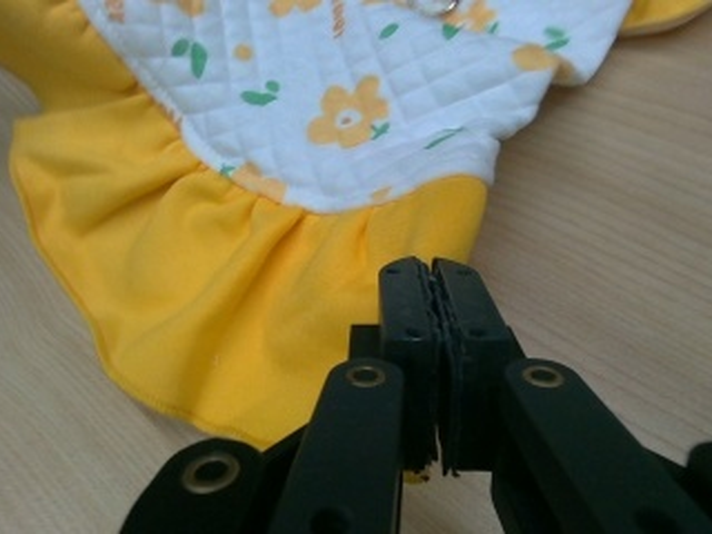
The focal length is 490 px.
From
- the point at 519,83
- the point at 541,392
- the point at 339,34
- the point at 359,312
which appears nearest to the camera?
the point at 541,392

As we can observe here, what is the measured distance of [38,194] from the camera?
0.196 m

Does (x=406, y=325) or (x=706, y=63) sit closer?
(x=406, y=325)

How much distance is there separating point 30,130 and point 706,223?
10.19 inches

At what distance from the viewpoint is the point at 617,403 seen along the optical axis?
132 millimetres

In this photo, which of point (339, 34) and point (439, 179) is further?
point (339, 34)

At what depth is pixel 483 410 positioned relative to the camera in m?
0.075

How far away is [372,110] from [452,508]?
13.8 centimetres

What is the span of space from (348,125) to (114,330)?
11.0 centimetres

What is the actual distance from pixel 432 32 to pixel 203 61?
97 millimetres

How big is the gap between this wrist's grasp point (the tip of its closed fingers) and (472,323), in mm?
33

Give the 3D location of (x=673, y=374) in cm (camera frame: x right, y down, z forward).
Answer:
(9.0, 3.1, 13.2)

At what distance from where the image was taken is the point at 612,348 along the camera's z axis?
13.9 cm

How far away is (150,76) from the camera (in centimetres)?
20.6

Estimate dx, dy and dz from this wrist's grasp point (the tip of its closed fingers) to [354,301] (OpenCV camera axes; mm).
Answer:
(-15, 2, 11)

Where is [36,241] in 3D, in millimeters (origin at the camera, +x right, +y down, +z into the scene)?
(-124, -10, 193)

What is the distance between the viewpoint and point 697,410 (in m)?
0.127

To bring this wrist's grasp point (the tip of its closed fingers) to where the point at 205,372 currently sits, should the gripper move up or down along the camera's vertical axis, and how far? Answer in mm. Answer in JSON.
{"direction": "down", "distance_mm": 24}

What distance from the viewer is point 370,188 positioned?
0.538 feet

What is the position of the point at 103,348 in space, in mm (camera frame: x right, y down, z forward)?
(-84, 27, 164)

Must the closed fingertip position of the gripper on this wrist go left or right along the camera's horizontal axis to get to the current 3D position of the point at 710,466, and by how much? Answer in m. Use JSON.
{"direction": "right", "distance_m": 0.025}

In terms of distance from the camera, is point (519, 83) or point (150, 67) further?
point (150, 67)

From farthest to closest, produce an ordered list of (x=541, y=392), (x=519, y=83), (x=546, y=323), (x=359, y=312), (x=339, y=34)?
1. (x=339, y=34)
2. (x=519, y=83)
3. (x=546, y=323)
4. (x=359, y=312)
5. (x=541, y=392)

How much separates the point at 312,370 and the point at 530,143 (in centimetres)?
12.0

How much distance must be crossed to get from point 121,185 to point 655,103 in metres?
0.206

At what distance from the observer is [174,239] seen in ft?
0.565

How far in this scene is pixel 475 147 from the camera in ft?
0.485
